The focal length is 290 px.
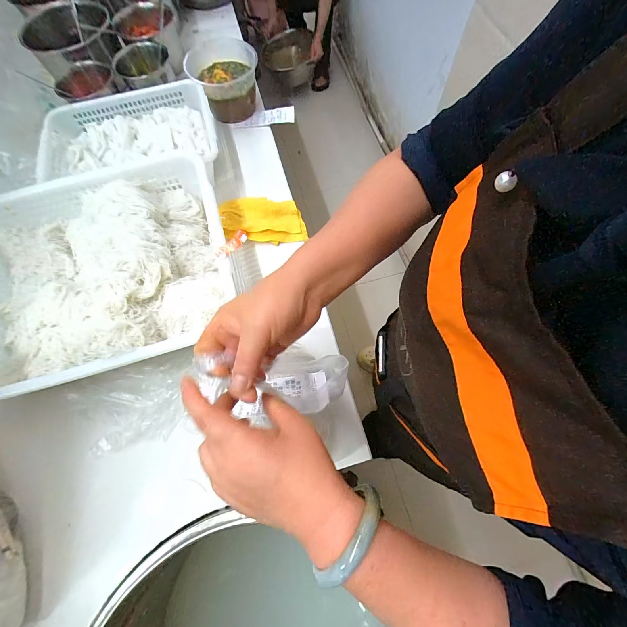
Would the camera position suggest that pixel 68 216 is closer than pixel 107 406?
No

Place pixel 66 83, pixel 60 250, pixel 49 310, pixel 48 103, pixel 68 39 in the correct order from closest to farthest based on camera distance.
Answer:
pixel 49 310 < pixel 60 250 < pixel 48 103 < pixel 66 83 < pixel 68 39

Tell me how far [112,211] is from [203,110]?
0.34 m

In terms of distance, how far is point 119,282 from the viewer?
44.8cm

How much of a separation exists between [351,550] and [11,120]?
0.98 metres

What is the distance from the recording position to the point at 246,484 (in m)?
0.21

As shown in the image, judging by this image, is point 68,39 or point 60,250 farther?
point 68,39

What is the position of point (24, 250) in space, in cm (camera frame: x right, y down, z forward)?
(-55.0, -11.9, 55.8)

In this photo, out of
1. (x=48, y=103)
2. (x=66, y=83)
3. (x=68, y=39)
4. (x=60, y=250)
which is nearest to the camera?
(x=60, y=250)

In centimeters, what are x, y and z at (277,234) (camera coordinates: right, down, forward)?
(-7.7, -16.9, 62.6)

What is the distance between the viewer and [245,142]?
816 mm

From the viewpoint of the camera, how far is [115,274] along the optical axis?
1.499ft

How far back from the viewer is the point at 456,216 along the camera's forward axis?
0.23 meters

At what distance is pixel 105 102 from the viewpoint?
0.66 metres

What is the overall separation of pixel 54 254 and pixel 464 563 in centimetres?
76.5

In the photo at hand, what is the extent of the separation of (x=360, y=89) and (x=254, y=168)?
143.2cm

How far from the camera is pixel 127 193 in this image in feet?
1.75

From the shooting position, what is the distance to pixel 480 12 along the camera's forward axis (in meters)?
0.34

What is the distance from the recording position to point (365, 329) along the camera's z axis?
1328mm

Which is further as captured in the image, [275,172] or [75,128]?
[275,172]

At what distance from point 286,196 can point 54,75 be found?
67.0 cm

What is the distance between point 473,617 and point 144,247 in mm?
564

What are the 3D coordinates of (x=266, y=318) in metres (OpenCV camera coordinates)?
(-0.038, 0.004, 0.234)
